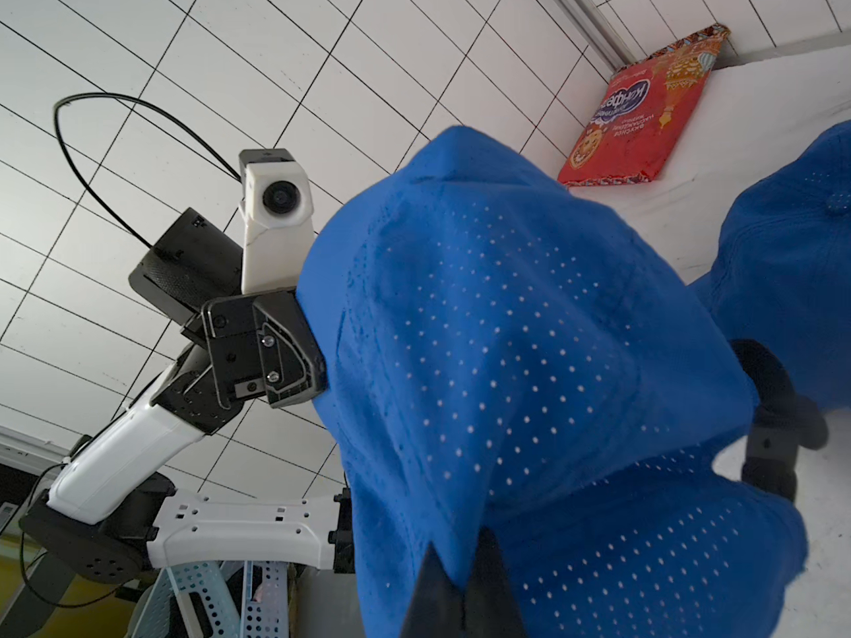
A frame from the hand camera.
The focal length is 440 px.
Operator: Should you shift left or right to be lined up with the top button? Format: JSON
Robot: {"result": "right"}
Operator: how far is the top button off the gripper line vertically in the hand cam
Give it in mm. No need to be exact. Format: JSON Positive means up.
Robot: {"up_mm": 6}
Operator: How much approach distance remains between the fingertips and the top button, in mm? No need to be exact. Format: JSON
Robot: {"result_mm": 249}
